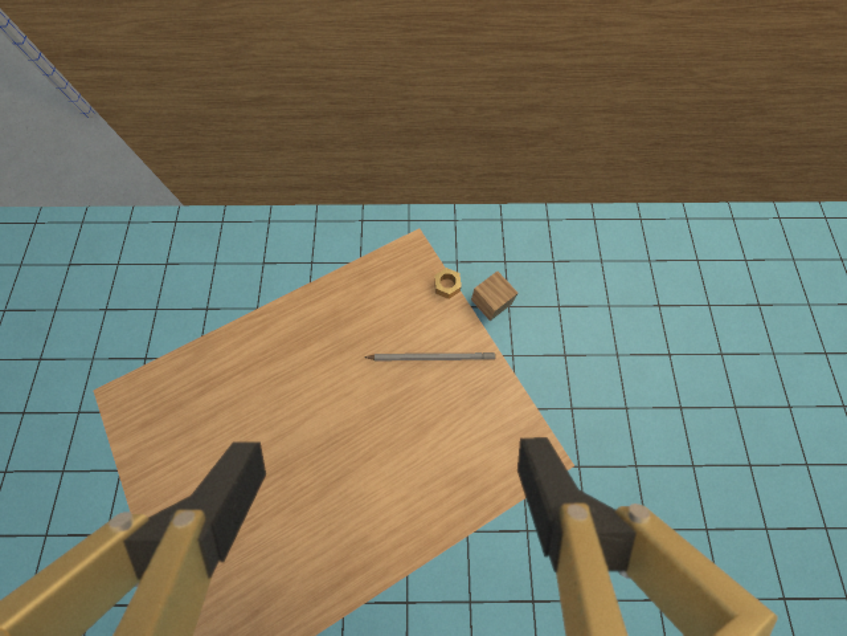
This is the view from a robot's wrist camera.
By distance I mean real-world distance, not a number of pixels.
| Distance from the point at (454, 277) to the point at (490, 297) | 5 centimetres |
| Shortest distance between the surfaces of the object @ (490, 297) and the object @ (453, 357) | 3 centimetres |
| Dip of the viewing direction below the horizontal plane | 71° |
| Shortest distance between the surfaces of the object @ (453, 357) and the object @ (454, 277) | 6 centimetres |
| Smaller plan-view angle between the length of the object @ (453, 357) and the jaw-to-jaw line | 0° |
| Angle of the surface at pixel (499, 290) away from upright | 90° |
